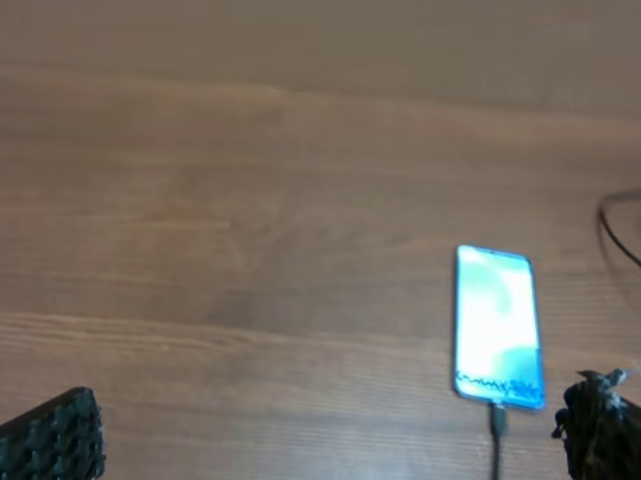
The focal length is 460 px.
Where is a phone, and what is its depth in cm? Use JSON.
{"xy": [497, 376], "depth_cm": 38.8}
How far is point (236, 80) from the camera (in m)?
0.631
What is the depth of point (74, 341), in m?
0.390
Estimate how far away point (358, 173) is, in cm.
53.8
